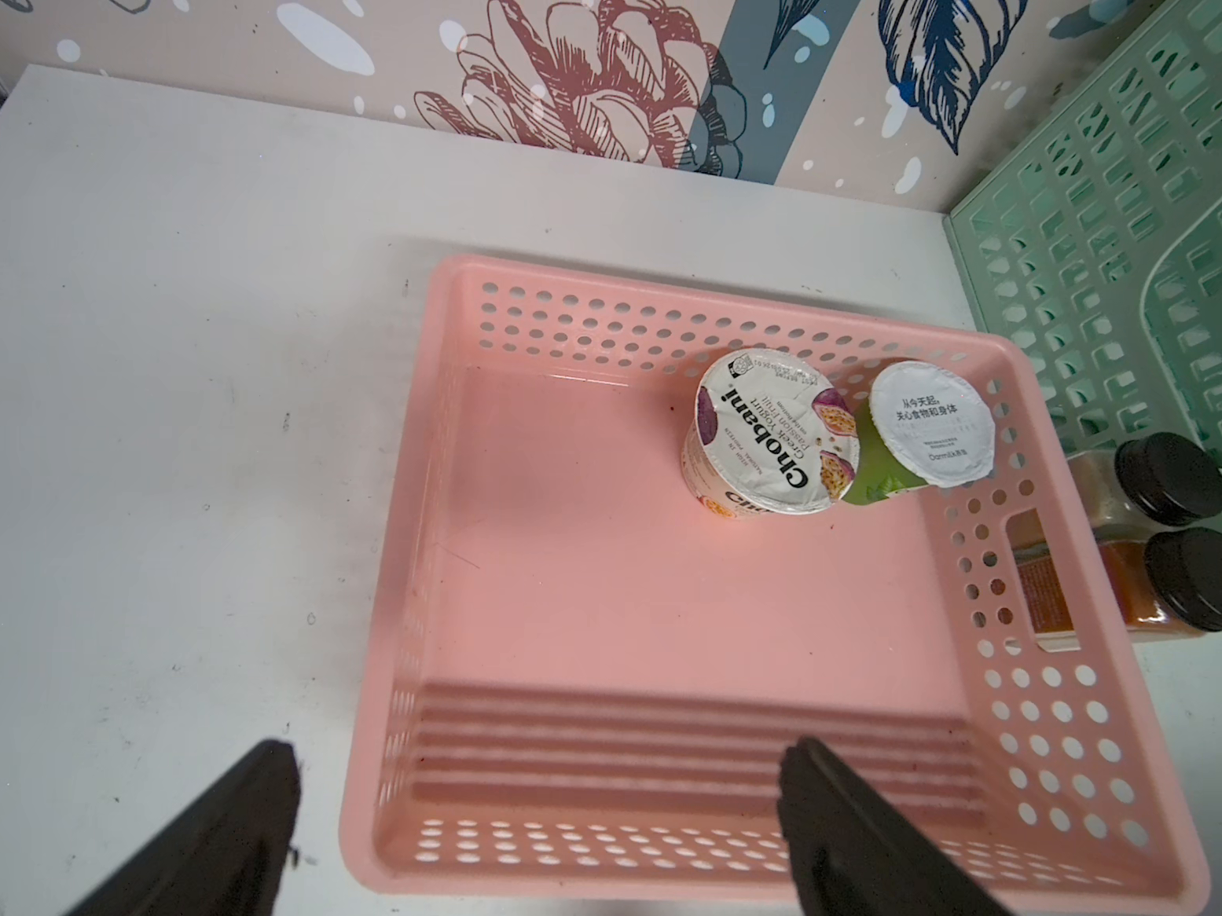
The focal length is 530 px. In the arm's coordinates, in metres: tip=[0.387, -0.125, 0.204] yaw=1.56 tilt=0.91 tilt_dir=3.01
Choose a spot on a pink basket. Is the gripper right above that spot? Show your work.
Pink basket: at (614, 641)
Going straight down, the gripper lands at: (483, 732)
Offset right in the picture ≈ 0.071 m
Offset up in the picture ≈ 0.043 m
Picture right, in the arm's axes = (cos(yaw), sin(yaw)) = (cos(1.56), sin(1.56)) = (0.011, 1.000)
Picture up, in the arm's axes = (-sin(yaw), cos(yaw)) = (-1.000, 0.011)
Move = offset right × picture right + offset up × picture up = 0.071 × (0.011, 1.000) + 0.043 × (-1.000, 0.011) = (-0.042, 0.071) m
Goal = tip + move = (0.387, -0.125) + (-0.042, 0.071) = (0.345, -0.054) m
Length of the move = √((-0.042)² + 0.071²) = 0.082 m
Lined up (within 0.02 m)? 0.082 ≥ 0.02, so no
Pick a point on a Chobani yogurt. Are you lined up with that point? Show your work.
Chobani yogurt: at (772, 441)
Going straight down, the gripper lands at: (483, 732)
Offset right in the picture ≈ 0.147 m
Offset up in the picture ≈ 0.134 m
Picture right, in the arm's axes = (cos(yaw), sin(yaw)) = (cos(1.56), sin(1.56)) = (0.011, 1.000)
Picture up, in the arm's axes = (-sin(yaw), cos(yaw)) = (-1.000, 0.011)
Move = offset right × picture right + offset up × picture up = 0.147 × (0.011, 1.000) + 0.134 × (-1.000, 0.011) = (-0.132, 0.148) m
Goal = tip + move = (0.387, -0.125) + (-0.132, 0.148) = (0.255, 0.023) m
Length of the move = √((-0.132)² + 0.148²) = 0.198 m
Lined up (within 0.02 m)? 0.198 ≥ 0.02, so no
